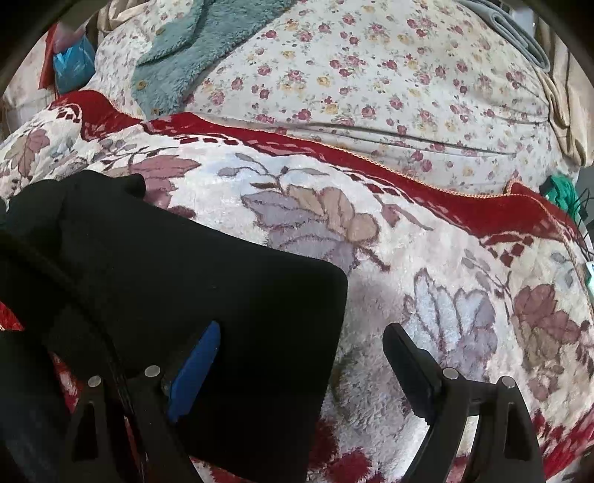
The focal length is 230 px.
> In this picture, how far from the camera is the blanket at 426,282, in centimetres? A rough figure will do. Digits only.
18
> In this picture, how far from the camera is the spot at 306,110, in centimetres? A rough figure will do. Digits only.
34
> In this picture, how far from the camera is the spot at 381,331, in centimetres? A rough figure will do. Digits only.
14
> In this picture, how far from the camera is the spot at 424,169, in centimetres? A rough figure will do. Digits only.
36
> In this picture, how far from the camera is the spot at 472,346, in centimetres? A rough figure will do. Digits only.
14
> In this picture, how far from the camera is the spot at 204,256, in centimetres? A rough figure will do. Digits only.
12
